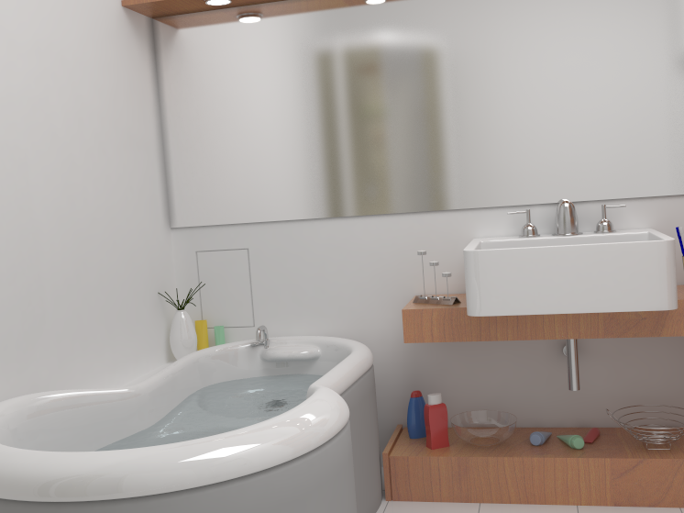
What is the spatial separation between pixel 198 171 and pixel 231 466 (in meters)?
1.97

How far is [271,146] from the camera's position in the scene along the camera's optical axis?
334cm

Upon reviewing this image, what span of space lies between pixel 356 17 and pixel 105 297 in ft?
4.75

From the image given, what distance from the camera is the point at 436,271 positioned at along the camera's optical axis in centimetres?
324

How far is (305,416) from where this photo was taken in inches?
73.2

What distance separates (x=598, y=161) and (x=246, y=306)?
1527 mm

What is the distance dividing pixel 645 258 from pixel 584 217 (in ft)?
1.88

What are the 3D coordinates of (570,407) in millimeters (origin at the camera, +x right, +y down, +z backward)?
(887, 587, -3177)

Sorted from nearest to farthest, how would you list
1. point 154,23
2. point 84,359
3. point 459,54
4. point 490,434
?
1. point 84,359
2. point 490,434
3. point 459,54
4. point 154,23

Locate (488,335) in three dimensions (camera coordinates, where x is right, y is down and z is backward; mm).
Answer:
(512, 276, -2863)

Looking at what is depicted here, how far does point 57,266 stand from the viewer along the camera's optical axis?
104 inches

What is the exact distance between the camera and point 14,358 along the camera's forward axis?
2.39 meters

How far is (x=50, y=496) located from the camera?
1.60m

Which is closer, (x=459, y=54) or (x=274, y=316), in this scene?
(x=459, y=54)

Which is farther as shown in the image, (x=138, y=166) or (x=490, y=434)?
(x=138, y=166)

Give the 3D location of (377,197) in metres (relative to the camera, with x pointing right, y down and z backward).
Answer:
(0.14, -0.24, -3.26)

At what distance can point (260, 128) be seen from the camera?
3.34 meters

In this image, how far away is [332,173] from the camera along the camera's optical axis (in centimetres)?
329

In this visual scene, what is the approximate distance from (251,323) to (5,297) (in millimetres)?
1242

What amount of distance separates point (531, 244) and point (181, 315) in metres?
1.42

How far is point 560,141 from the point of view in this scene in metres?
3.08

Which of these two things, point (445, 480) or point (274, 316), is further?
point (274, 316)

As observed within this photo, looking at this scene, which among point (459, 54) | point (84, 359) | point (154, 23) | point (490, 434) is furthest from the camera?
point (154, 23)
